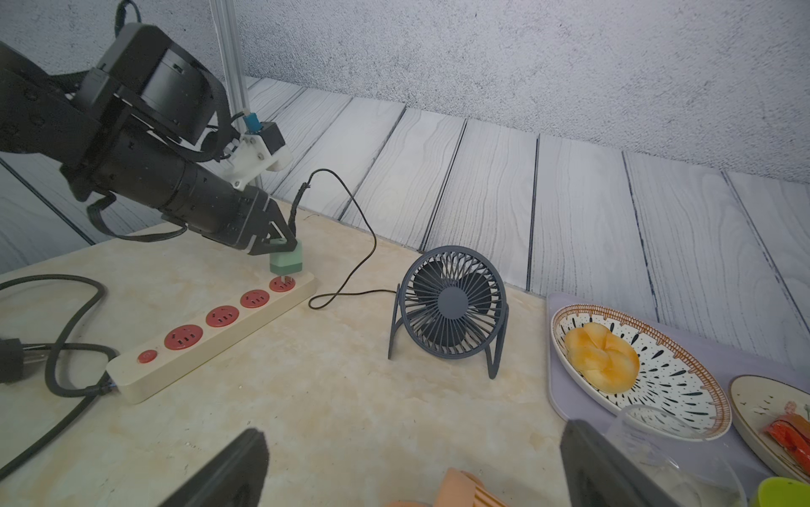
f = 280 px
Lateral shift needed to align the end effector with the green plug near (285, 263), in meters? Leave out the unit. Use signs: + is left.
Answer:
+0.166
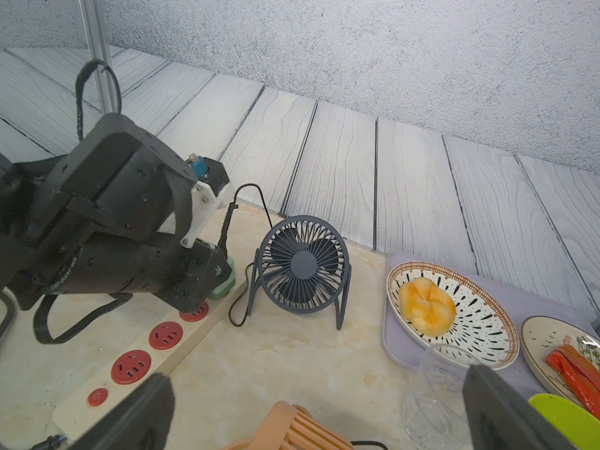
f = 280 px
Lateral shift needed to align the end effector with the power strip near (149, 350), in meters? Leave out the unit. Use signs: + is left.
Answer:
+0.185
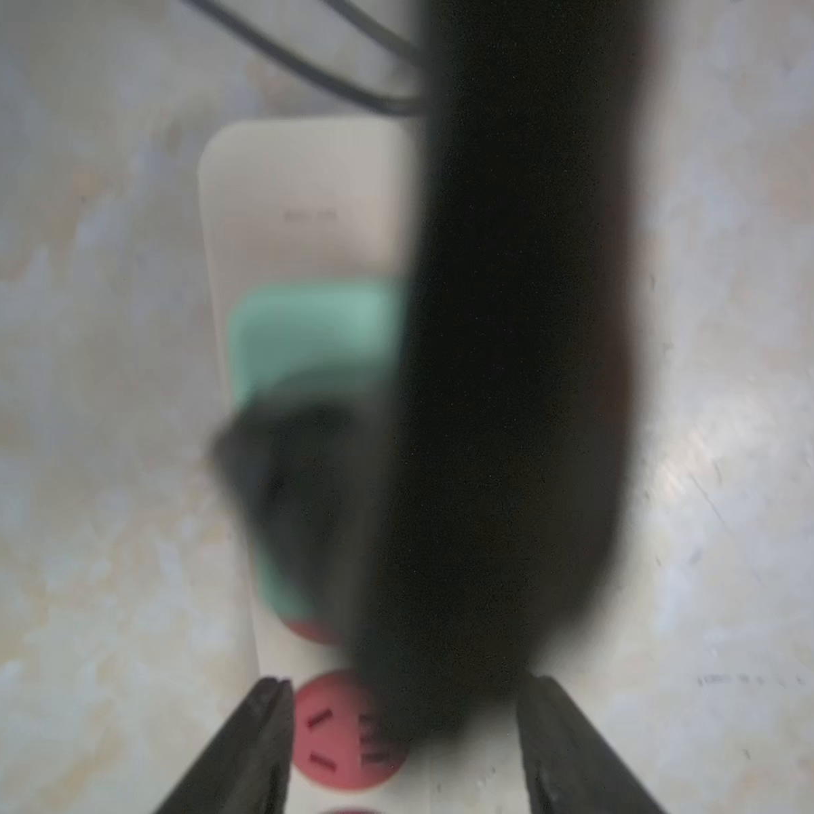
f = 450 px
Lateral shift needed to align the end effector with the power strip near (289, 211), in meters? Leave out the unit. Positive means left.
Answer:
+0.026
